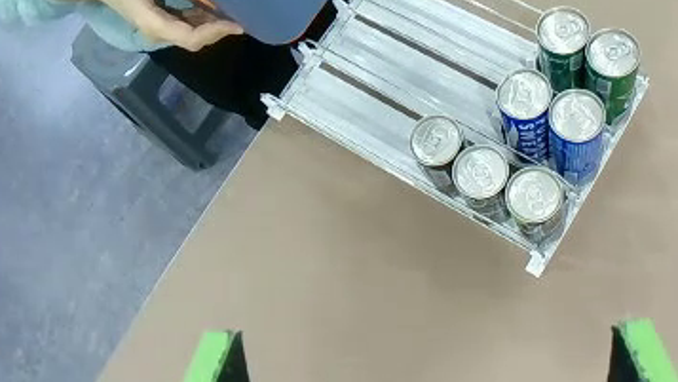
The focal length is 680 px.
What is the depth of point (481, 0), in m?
0.825
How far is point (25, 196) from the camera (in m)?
1.913
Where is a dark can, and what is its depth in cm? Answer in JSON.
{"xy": [614, 54], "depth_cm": 61.9}
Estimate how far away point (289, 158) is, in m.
0.796
